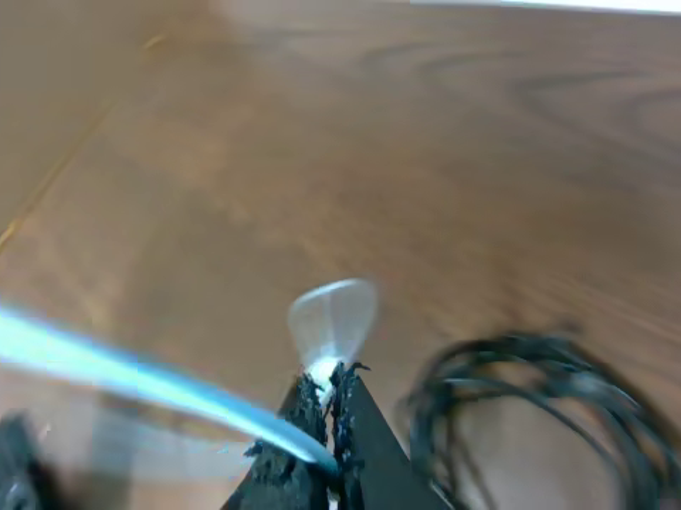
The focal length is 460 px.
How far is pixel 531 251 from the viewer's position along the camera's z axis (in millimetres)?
385

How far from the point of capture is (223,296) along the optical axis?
1.697ft

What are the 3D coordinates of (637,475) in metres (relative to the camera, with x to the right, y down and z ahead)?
(0.185, 0.138, 0.297)

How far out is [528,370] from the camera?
34.9 centimetres

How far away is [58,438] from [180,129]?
1.511ft

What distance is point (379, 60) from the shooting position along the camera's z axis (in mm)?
559

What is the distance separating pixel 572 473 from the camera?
31.2 cm

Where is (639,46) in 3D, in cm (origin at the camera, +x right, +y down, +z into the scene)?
(26.2, -18.4, 41.6)

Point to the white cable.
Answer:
(334, 333)

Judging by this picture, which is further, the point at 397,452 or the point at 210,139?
the point at 210,139

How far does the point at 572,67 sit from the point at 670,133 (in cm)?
11.1

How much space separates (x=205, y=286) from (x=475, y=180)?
1.055ft

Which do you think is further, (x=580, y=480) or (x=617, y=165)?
(x=617, y=165)

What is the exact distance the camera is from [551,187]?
1.308 ft

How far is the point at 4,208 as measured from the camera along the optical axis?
0.80m

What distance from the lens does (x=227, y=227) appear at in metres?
0.56

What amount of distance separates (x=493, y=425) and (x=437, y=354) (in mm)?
67
